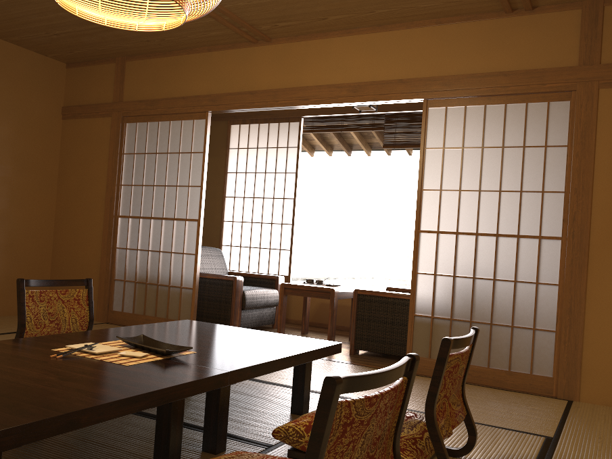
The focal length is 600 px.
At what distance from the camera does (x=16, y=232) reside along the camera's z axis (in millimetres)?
5591

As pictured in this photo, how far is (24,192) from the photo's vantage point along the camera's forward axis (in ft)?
18.5

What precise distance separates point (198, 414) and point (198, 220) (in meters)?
2.55

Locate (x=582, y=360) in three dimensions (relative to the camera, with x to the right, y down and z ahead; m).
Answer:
(1.70, 0.81, 3.69)

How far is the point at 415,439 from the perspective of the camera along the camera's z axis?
7.38ft

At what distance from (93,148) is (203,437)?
4139 millimetres

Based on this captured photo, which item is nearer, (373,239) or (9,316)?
(9,316)

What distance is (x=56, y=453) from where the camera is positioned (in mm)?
2183

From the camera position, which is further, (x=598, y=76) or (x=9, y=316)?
(x=9, y=316)

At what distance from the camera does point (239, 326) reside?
17.7 feet

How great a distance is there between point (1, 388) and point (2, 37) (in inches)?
180

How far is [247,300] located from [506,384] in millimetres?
2434

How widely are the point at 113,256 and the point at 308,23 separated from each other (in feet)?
9.11

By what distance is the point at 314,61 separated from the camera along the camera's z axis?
4.70m

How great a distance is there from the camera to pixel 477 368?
3995 mm

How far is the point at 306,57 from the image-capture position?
4732 millimetres

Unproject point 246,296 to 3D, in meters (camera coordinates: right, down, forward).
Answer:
(-0.54, 0.61, 5.45)

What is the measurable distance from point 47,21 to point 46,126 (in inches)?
50.9

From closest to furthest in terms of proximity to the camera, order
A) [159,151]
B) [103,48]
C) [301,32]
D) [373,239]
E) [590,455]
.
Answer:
[590,455] → [301,32] → [103,48] → [159,151] → [373,239]

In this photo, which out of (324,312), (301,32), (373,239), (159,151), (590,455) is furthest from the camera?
(373,239)

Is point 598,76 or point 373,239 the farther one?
point 373,239

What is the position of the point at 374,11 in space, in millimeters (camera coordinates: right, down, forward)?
(475, -1517, 4206)

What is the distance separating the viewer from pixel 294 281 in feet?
28.3
